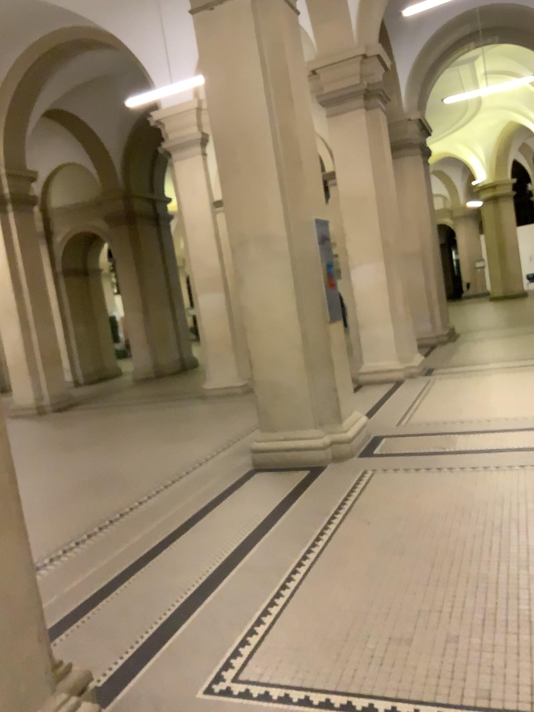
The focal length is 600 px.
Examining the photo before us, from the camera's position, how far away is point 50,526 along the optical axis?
14.8ft

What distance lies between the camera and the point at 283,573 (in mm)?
3141

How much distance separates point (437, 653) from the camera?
2.28m

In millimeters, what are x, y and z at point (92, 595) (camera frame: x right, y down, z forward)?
(-931, 1322, 3197)

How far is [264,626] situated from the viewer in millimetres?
2654

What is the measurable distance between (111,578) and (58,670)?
1326mm

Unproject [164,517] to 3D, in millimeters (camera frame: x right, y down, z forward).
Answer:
(-751, 1250, 4414)

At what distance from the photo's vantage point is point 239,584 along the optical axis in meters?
3.09

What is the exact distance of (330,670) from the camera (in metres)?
2.27

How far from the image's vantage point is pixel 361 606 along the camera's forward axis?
106 inches

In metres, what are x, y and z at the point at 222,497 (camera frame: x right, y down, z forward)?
(-0.33, 1.16, 4.63)

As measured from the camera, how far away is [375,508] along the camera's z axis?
383cm

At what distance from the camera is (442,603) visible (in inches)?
103

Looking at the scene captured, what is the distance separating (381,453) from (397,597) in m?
2.30

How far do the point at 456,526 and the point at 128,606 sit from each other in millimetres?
1846
